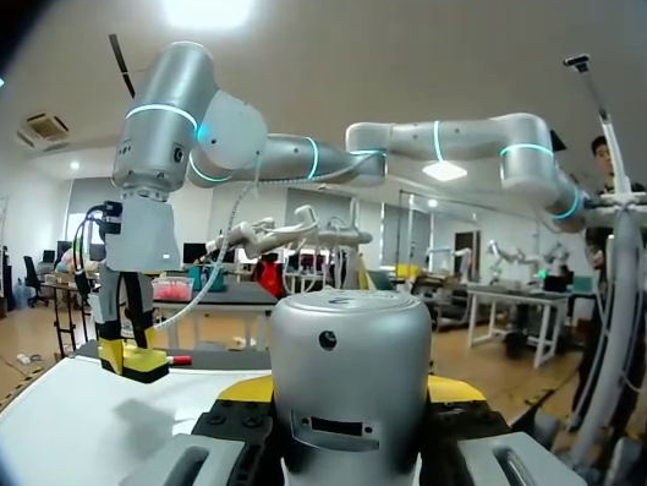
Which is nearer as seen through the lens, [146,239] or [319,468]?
[319,468]

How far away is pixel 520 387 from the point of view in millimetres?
1488

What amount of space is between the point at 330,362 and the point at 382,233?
4846 millimetres

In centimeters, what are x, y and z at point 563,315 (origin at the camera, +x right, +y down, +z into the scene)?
(323.2, 91.1, 228.5)

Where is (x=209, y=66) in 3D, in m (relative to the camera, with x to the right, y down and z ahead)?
(-0.154, -0.229, 0.254)

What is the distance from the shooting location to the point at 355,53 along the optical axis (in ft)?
5.569

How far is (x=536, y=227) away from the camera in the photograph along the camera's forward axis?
3370 mm

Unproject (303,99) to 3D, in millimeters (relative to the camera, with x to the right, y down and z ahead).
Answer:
(-246, -1522, 2454)

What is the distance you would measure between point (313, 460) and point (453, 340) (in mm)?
3655

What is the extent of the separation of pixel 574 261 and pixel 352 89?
4134 mm

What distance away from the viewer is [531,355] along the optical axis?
84.50 inches

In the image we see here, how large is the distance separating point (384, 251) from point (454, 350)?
241.5cm

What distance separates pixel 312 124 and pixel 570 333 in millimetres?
4752

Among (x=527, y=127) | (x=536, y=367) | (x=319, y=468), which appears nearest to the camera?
(x=319, y=468)

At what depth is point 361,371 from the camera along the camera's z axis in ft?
0.201

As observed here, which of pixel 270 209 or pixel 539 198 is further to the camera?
pixel 270 209

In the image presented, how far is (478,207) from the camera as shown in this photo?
4.566 metres

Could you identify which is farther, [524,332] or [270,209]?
[270,209]

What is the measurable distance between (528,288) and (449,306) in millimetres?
1667

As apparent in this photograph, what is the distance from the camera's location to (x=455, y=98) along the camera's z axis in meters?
2.026

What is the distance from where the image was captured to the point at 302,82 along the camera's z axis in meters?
2.152

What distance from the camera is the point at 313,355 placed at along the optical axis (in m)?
0.065

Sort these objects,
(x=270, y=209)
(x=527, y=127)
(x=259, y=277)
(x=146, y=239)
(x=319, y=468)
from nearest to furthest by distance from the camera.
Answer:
(x=319, y=468)
(x=146, y=239)
(x=527, y=127)
(x=259, y=277)
(x=270, y=209)
